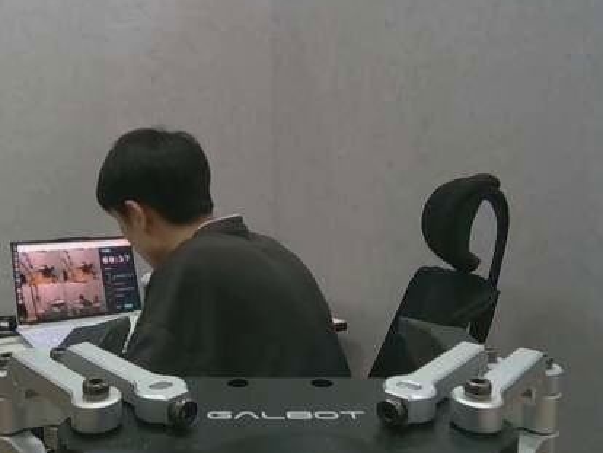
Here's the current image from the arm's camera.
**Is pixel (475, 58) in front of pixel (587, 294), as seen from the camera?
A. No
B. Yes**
A. No

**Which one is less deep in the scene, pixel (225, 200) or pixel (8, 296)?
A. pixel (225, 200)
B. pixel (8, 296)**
B. pixel (8, 296)

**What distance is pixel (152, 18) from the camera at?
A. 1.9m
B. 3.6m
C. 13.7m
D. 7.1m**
A. 1.9m

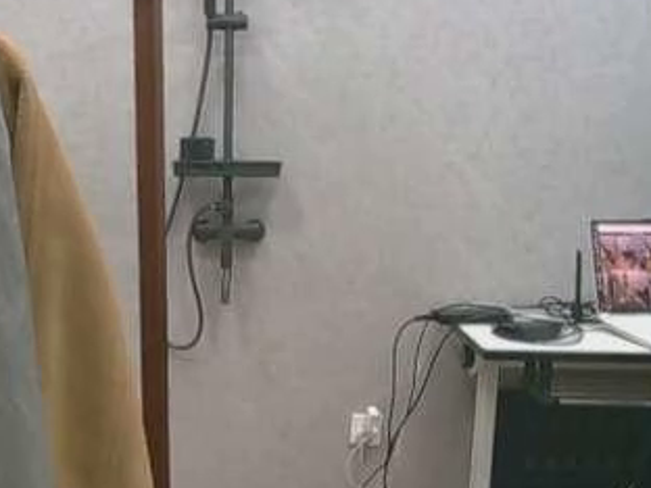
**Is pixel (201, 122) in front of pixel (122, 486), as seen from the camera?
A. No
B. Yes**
A. No

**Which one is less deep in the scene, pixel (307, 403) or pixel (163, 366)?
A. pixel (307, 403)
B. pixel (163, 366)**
B. pixel (163, 366)

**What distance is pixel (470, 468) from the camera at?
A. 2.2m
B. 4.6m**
A. 2.2m

